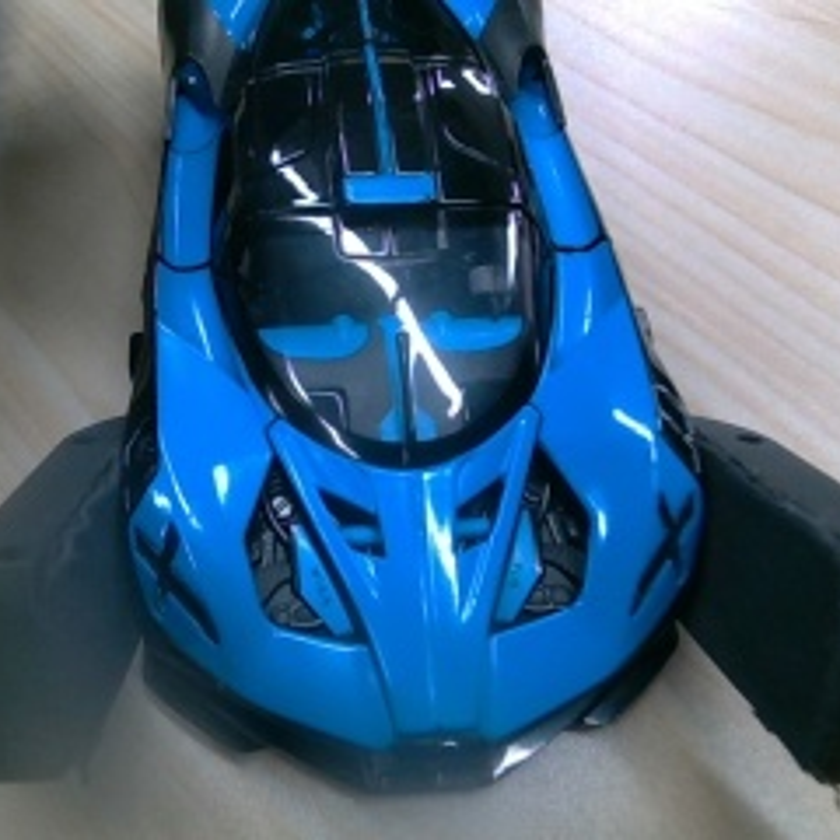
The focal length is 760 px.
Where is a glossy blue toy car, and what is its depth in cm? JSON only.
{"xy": [414, 488], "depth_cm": 7.5}
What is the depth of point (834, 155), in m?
0.146
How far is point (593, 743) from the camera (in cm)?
9.4
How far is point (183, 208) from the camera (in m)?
0.093
